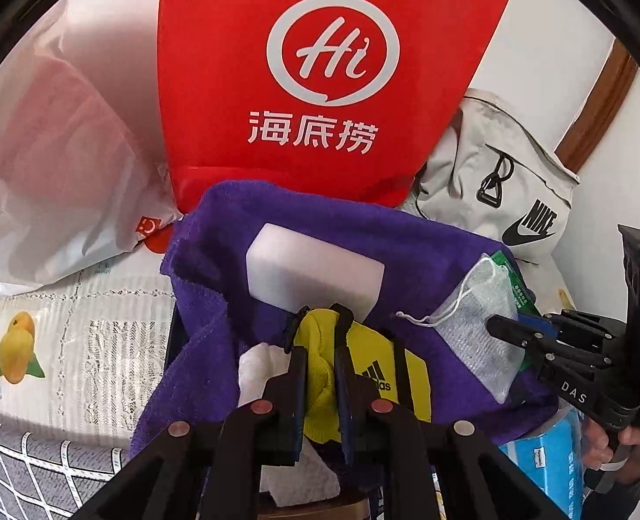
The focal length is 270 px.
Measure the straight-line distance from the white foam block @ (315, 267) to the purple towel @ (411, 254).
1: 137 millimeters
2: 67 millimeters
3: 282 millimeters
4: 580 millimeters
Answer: 1
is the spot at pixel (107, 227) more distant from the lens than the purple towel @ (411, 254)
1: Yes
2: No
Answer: 2
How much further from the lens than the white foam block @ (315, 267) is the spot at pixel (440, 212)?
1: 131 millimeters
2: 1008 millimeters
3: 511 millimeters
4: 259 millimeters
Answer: 1
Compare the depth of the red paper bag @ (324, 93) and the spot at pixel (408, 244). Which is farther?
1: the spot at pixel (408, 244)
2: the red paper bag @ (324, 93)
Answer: 1
